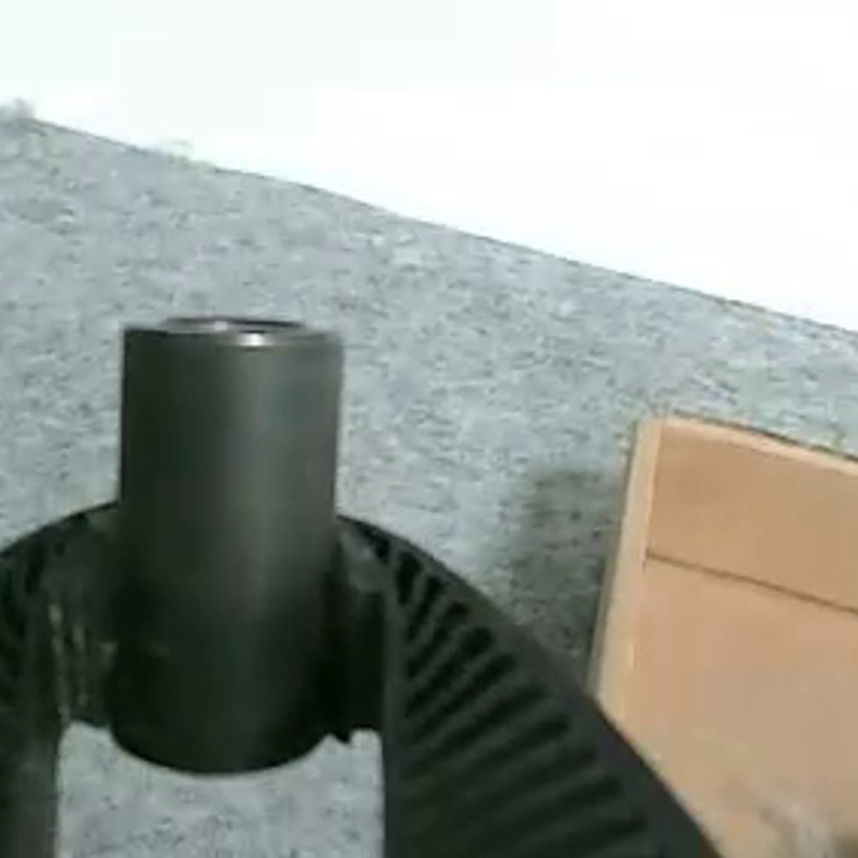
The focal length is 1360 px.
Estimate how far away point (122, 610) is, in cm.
11.8
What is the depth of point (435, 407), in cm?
38.3
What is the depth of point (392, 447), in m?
0.364
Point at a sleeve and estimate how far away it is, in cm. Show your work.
Pixel: (228, 526)
Edges: (217, 775), (231, 320)
Size in pixels = √((231 - 217)² + (775 - 320)²) = 455 px
Actual size ≈ 3.8 cm
Depth = focal length · actual size / size in pixels = 1360 · 3.8 / 455 = 11.4 cm
